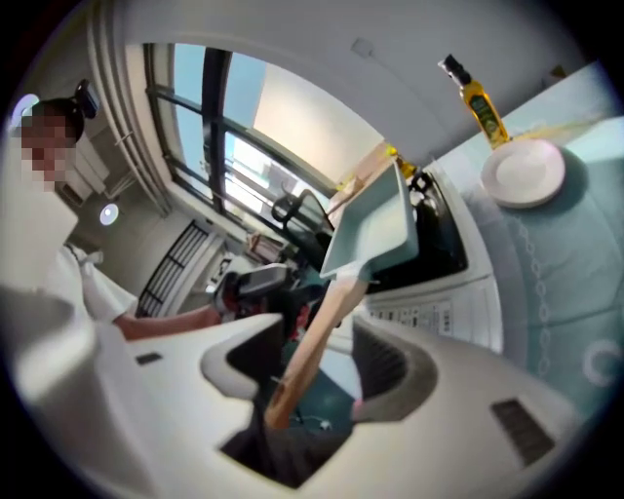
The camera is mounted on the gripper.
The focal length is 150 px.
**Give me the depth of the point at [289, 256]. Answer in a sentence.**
The point at [289, 256] sits about 350.8cm away.

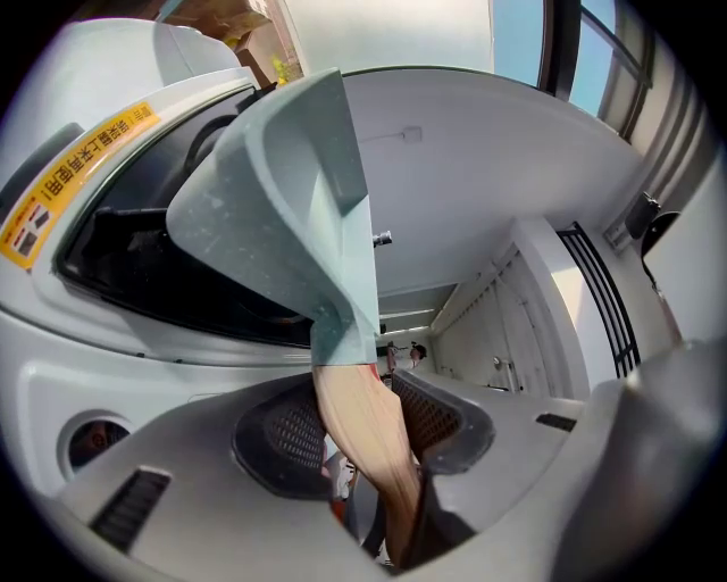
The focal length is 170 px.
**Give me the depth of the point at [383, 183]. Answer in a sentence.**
The point at [383, 183] sits about 104.2cm away.

